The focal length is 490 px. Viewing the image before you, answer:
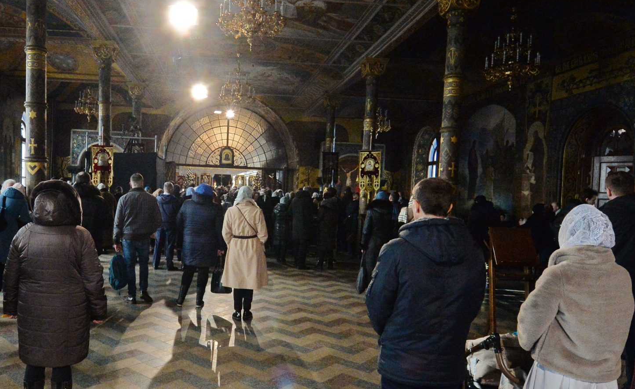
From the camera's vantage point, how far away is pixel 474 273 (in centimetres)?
216

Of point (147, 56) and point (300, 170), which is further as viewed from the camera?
point (300, 170)

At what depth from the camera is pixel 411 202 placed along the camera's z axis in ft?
8.09

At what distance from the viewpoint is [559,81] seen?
15.1m

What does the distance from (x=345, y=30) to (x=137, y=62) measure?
23.9 ft

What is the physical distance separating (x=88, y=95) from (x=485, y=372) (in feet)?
65.9

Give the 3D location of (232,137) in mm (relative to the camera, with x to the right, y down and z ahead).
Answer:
(-4335, -2790, 24039)

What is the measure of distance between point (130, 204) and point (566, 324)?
209 inches

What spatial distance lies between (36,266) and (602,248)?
2972mm

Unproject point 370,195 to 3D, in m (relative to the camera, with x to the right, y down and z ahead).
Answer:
(1.32, 0.07, 13.83)

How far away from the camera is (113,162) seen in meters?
14.0

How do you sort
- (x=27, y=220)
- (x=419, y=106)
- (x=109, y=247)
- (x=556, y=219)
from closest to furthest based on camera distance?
(x=27, y=220) < (x=556, y=219) < (x=109, y=247) < (x=419, y=106)

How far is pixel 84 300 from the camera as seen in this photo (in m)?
2.89

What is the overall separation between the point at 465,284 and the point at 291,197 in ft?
31.5

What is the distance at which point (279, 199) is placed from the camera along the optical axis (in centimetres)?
1259

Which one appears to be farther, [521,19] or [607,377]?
[521,19]

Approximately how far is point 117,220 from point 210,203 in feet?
4.49

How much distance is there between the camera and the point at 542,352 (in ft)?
7.92

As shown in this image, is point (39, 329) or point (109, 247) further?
point (109, 247)

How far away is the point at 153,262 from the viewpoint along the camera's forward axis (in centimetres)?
985

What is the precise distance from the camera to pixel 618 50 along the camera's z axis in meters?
13.1

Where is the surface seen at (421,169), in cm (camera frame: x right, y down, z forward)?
(432, -100, 2270)

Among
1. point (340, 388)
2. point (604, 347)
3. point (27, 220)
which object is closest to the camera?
point (604, 347)
